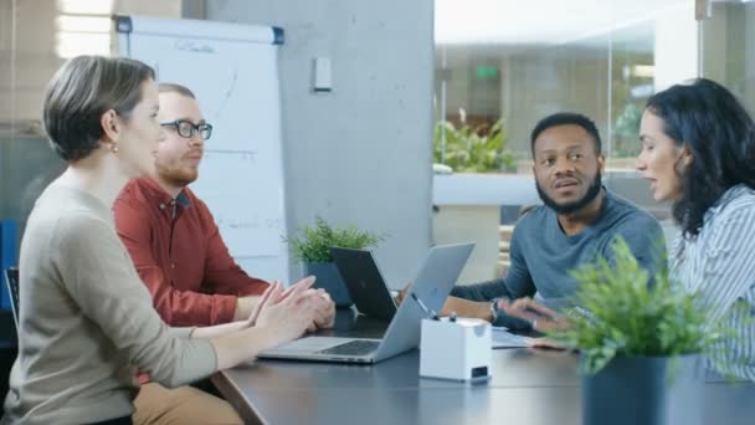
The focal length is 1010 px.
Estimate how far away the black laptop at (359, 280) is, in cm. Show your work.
Endpoints: (347, 248), (383, 320)
Physical size ≈ 21.3 cm
Apparent size = √((383 − 347)² + (320 − 248)²) = 80 px
Depth = focal length × physical size / apparent size = 1010 × 21.3 / 80 = 268.9 cm
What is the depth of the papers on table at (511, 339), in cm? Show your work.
Endpoints: (491, 340), (531, 339)
Physical size ≈ 9.3 cm
Apparent size = √((531 − 491)² + (340 − 339)²) = 40 px
Depth = focal length × physical size / apparent size = 1010 × 9.3 / 40 = 234.8 cm
